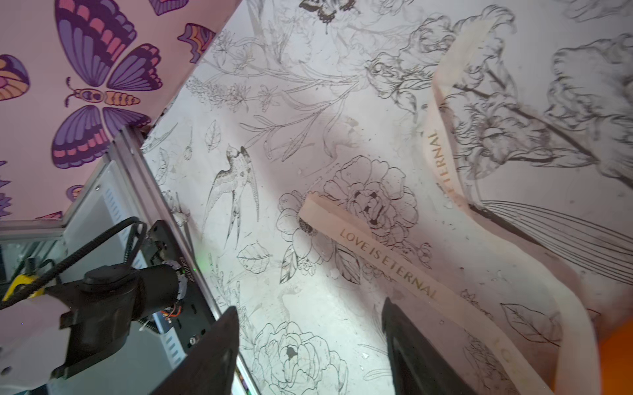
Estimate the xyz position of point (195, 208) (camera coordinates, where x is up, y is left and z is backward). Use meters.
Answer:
(-0.025, 0.187, -0.364)

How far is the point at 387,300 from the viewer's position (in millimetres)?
245

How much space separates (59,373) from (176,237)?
0.614 feet

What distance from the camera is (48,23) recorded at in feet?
0.973

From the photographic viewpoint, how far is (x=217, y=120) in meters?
0.359

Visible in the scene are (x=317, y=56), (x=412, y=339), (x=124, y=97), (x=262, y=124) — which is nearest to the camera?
(x=412, y=339)

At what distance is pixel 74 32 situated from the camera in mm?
316

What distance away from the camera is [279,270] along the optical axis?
299 millimetres

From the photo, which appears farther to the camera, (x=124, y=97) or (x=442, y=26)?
(x=124, y=97)

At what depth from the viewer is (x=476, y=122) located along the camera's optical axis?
22.5cm

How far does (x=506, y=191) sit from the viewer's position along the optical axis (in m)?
0.212

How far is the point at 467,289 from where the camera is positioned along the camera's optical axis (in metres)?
0.218

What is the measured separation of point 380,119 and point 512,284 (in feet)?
0.652

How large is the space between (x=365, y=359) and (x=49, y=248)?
0.743 m

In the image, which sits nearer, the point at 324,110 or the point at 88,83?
the point at 324,110

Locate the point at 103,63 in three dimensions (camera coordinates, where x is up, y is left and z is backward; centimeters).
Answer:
(19.7, 33.6, -36.1)

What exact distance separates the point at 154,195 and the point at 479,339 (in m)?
0.500
